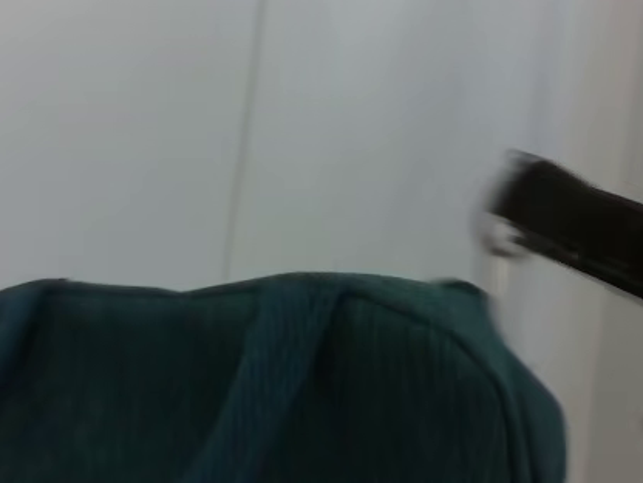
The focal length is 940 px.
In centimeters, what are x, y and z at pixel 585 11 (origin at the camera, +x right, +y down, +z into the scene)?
(36.9, -32.4, 137.9)

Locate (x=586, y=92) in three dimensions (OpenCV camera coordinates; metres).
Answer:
(0.385, -0.218, 1.428)

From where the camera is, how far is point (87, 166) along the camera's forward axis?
55.5 centimetres

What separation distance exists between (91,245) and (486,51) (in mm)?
638

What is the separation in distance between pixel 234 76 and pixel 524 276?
0.701m

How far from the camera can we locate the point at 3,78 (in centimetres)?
49.5

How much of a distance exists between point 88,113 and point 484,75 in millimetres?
623

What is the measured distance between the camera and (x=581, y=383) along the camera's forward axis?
157.2 centimetres

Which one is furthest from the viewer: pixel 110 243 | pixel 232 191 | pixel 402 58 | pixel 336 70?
pixel 402 58

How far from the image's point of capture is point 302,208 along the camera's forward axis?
0.772 metres

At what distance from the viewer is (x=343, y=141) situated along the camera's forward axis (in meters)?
0.820

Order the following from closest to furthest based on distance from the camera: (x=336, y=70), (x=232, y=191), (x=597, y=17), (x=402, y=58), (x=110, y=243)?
(x=110, y=243) → (x=232, y=191) → (x=336, y=70) → (x=402, y=58) → (x=597, y=17)

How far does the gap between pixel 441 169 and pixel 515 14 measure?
0.834 feet

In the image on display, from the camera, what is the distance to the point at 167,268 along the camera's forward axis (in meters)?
0.629

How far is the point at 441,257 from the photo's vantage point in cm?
102.8

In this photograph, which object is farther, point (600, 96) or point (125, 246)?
point (600, 96)

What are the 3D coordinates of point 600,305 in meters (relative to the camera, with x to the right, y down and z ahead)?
(0.471, 0.110, 1.652)

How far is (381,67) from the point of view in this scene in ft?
2.842

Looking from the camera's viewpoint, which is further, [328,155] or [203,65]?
[328,155]

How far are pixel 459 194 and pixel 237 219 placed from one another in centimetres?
41.9

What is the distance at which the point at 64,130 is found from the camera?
53.6 cm

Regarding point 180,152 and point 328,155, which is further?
point 328,155

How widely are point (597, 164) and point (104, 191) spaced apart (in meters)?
1.109
